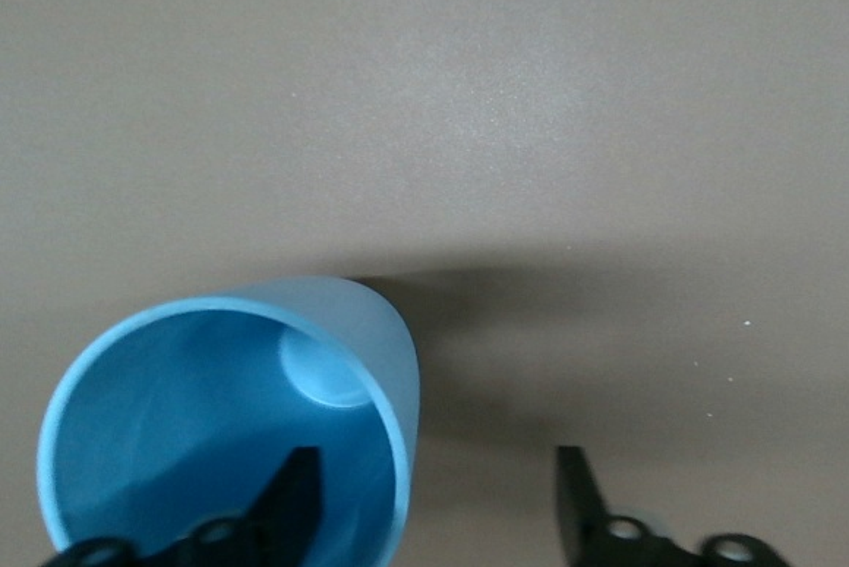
1. Compute the lateral displacement of the blue cup at (220, 440) from the center of the fingertips. Report lengths in millimetres. Number only. Count right as positive.
-70
2. how far forward must the claw go to be level with the blue cup at (220, 440)
Report lengths in millimetres. Number only.
16
